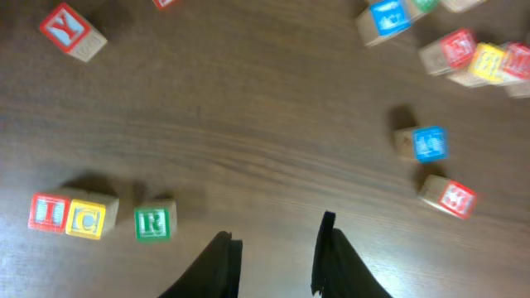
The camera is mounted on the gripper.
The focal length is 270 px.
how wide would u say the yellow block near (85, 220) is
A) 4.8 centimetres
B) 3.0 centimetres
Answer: B
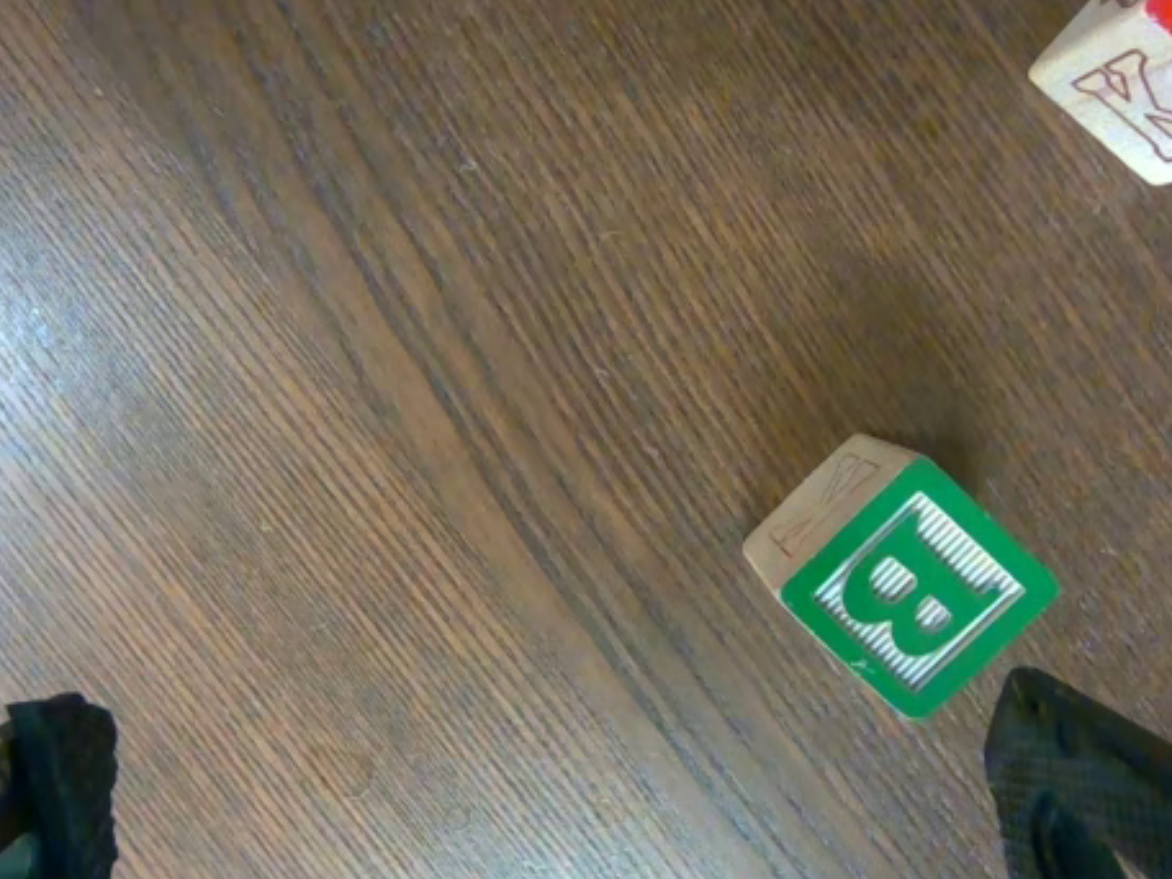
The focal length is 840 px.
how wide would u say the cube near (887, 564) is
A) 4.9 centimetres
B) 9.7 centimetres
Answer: A
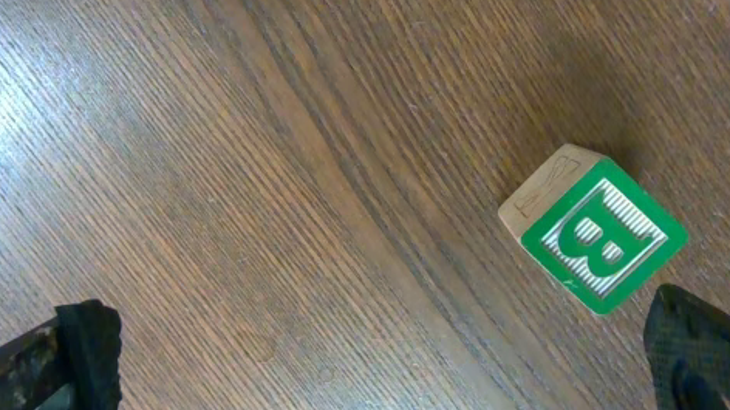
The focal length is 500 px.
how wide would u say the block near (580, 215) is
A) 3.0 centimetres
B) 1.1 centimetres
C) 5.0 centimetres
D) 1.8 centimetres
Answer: C
